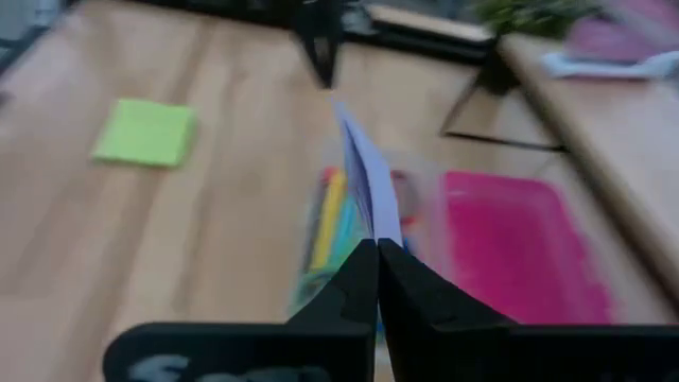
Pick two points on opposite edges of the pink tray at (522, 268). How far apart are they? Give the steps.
Actual size ≈ 12.7 cm
Edges: (452, 247), (585, 247)
Size in pixels = 585 - 452 = 133 px
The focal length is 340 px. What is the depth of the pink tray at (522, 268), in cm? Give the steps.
Distance = focal length · actual size / size in pixels = 340 · 12.7 / 133 = 32.5 cm
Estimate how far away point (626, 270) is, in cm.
39.6
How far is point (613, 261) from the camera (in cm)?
40.0
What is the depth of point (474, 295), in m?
0.323
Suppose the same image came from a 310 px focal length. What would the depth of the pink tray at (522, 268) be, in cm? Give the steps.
Distance = focal length · actual size / size in pixels = 310 · 12.7 / 133 = 29.6 cm
